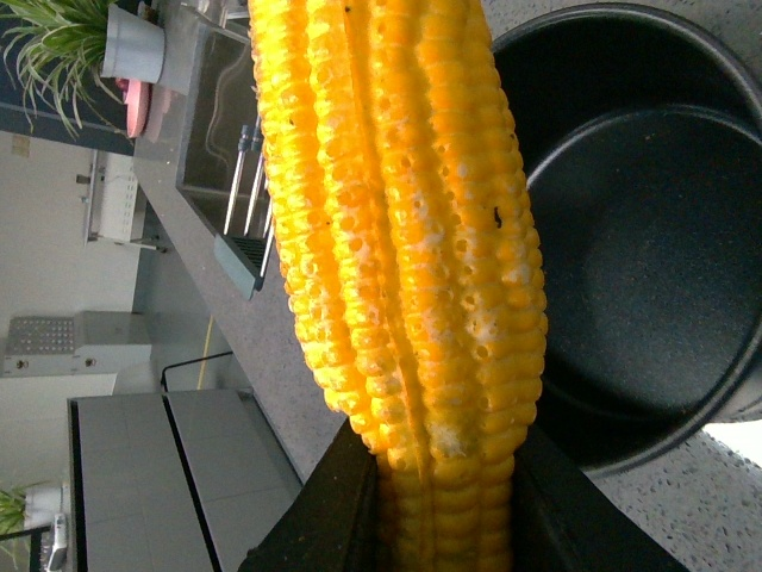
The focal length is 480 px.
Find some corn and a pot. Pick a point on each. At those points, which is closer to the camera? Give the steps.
Corn: pixel (406, 237), depth ≈ 7.0 cm
Pot: pixel (636, 110), depth ≈ 22.2 cm
Comparison: 7.0 < 22.2
Answer: corn
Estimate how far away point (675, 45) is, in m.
0.15
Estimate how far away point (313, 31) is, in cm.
7.3
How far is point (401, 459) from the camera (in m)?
0.07
